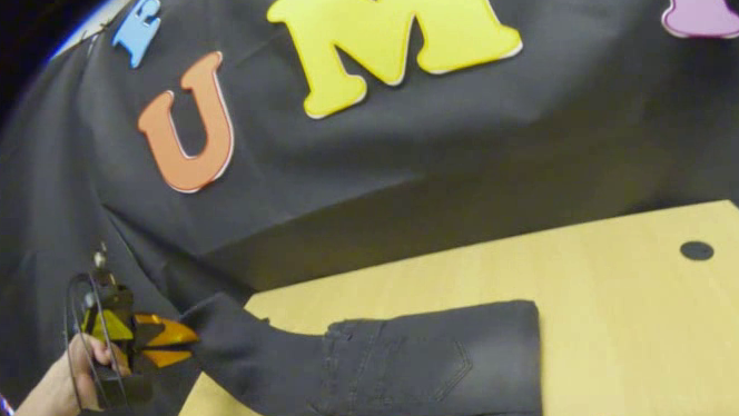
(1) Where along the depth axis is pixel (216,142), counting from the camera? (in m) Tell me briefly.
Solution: The estimated depth of pixel (216,142) from the camera is 0.742 m.
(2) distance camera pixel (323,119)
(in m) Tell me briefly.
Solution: The camera is separated from pixel (323,119) by 0.629 m.
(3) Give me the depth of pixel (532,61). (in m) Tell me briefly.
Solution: The distance from the camera to pixel (532,61) is 0.450 m.
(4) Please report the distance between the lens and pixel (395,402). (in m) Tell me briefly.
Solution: Pixel (395,402) has a depth from the camera of 0.336 m.
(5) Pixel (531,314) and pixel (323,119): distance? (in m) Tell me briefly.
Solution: Pixel (323,119) lies at a distance from pixel (531,314) of about 0.500 m.
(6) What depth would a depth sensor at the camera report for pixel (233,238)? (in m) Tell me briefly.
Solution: Pixel (233,238) lies at roughly 0.838 m from the camera.
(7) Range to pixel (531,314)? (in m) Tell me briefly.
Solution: The z-distance from the camera to pixel (531,314) is 0.384 m.
